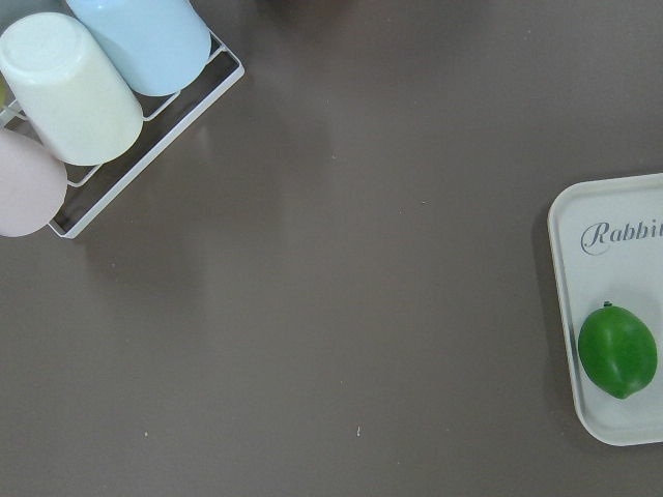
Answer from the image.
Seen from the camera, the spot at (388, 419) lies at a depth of 0.415 m.
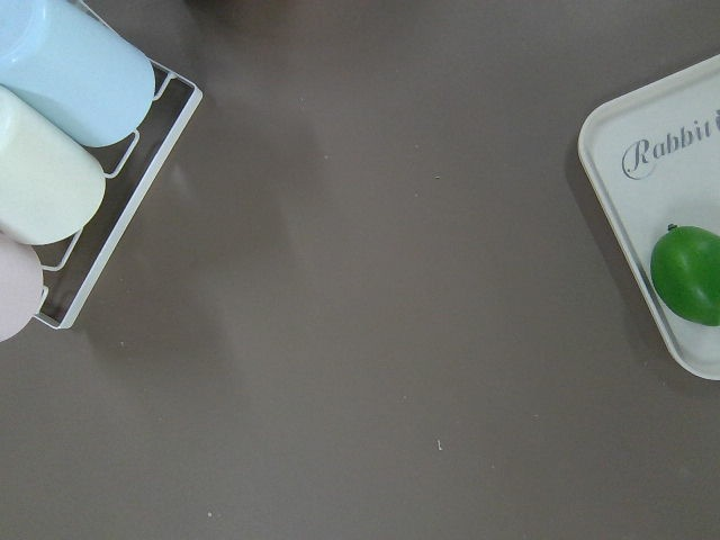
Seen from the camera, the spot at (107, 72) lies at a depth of 0.314 m.
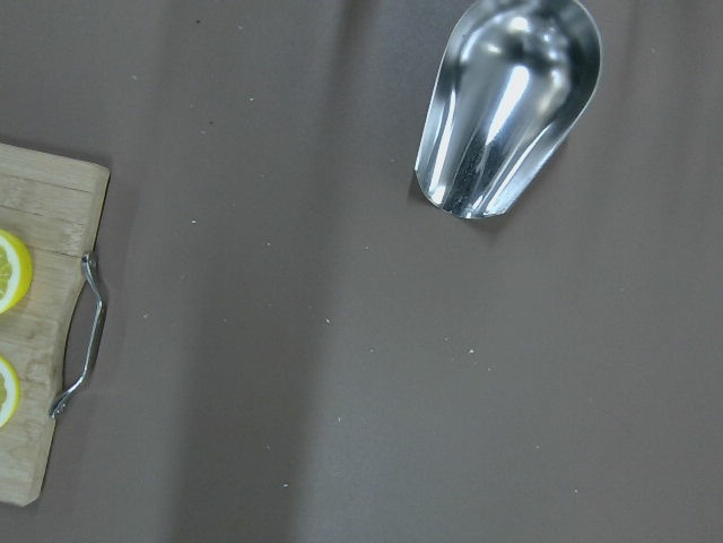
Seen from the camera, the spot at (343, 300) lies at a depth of 0.367 m.
